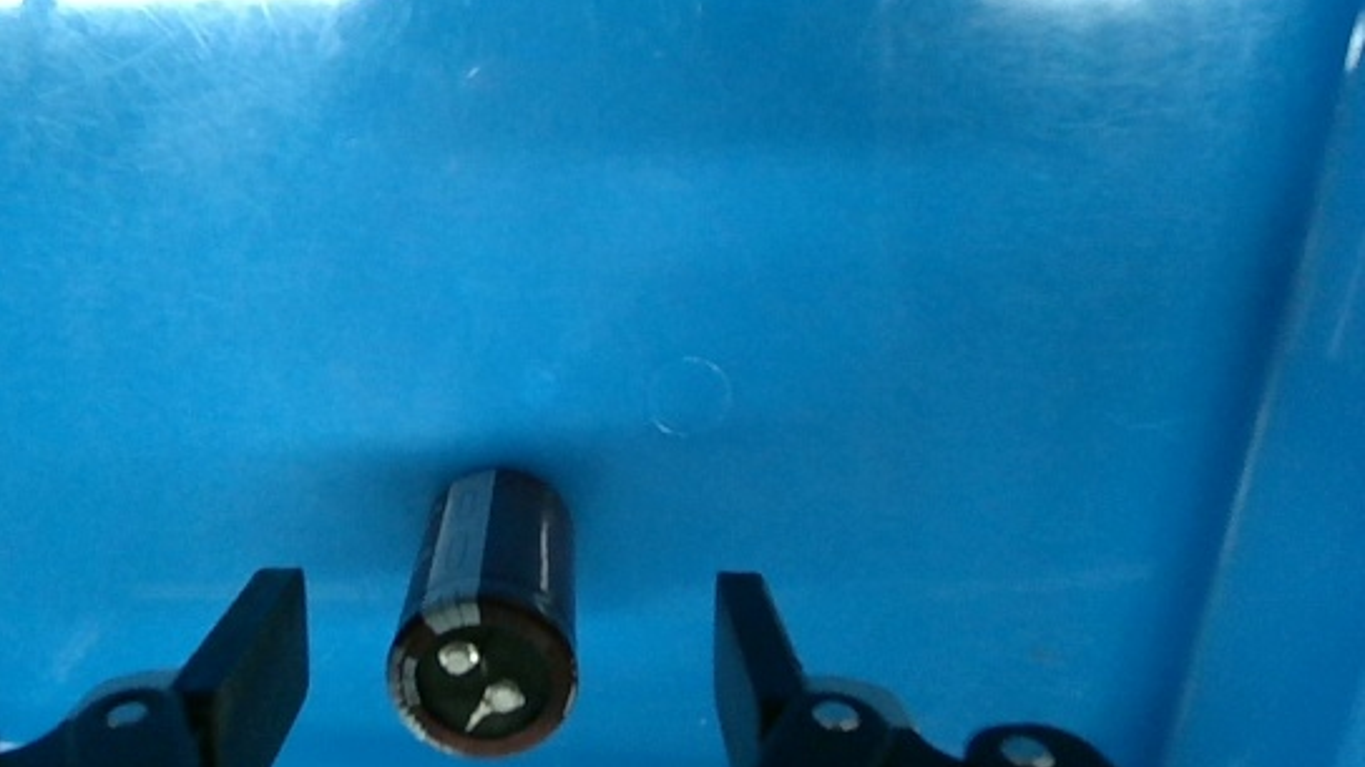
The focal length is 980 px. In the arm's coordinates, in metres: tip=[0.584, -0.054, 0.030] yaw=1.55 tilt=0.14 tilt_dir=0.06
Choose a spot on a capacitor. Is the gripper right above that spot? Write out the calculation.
Capacitor: at (488, 609)
Where the gripper would land: (507, 648)
Gap right in the picture ~ -0.002 m
Gap up in the picture ~ 0.012 m
Picture right, in the arm's axes = (cos(yaw), sin(yaw)) = (cos(1.55), sin(1.55)) = (0.021, 1.000)
Picture up, in the arm's axes = (-sin(yaw), cos(yaw)) = (-1.000, 0.021)
Move = gap right * picture right + gap up * picture up = -0.002 * (0.021, 1.000) + 0.012 * (-1.000, 0.021) = (-0.012, -0.002) m
New position = tip + move = (0.584, -0.054) + (-0.012, -0.002) = (0.572, -0.056) m
Distance to move = sqrt((-0.012)**2 + (-0.002)**2) = 0.012 m
Lined up (within 0.02 m)? 0.012 < 0.02, so yes
